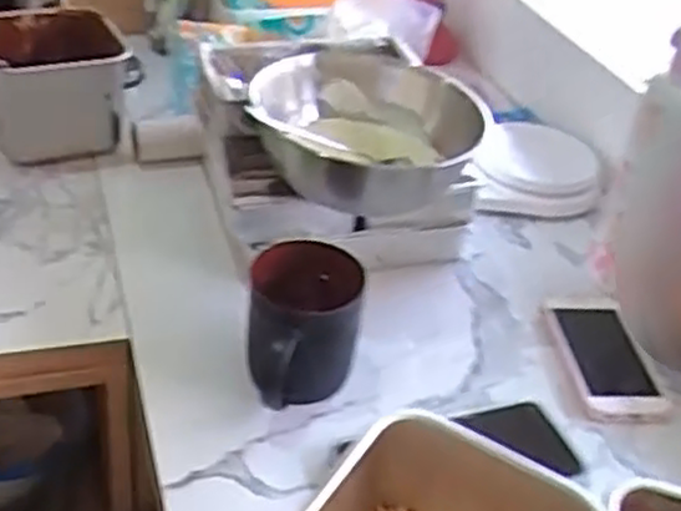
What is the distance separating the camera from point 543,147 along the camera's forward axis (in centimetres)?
102.6

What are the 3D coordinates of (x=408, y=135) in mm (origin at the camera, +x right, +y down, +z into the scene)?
(59, -104, 766)

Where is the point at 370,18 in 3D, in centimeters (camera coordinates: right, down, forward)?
(3.3, -26.1, 97.9)

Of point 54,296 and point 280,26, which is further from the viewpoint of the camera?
point 280,26

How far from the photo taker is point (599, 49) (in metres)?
1.449

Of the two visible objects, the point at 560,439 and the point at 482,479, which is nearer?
the point at 482,479

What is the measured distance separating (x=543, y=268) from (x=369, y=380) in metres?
0.235

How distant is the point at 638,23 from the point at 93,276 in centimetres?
104.7

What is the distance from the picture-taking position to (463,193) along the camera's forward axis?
77.3 centimetres

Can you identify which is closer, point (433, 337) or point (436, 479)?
point (436, 479)

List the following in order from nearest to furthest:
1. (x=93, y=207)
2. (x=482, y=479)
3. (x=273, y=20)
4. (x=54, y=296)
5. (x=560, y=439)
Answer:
(x=482, y=479)
(x=560, y=439)
(x=54, y=296)
(x=93, y=207)
(x=273, y=20)

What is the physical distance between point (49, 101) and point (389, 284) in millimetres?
372

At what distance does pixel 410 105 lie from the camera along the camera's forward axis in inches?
30.43

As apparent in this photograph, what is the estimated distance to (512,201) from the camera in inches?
35.08

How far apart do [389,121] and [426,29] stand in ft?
0.859

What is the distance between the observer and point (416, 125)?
76.1 cm

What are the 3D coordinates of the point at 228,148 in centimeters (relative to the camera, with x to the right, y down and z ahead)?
(-10.0, -9.5, 79.0)

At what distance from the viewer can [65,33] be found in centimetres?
90.7

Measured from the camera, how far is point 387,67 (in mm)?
755

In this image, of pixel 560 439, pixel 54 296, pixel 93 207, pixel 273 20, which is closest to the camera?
pixel 560 439

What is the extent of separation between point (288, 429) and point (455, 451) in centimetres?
13.8

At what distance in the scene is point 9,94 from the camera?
83.9 centimetres

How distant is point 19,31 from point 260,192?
367 millimetres
